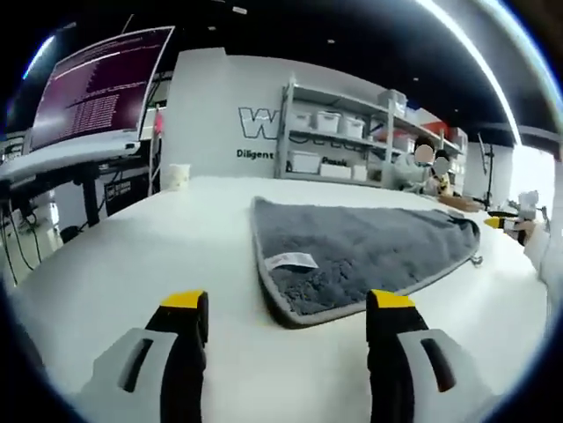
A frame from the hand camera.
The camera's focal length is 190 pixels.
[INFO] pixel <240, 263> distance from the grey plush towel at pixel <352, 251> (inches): 5
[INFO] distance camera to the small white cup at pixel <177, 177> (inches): 20
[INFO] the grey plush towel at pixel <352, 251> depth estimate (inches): 9
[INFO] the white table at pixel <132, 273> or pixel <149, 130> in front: white table at pixel <132, 273>
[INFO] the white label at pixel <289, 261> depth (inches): 7
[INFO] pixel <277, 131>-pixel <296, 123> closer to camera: pixel <296, 123>
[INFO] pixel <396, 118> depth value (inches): 90
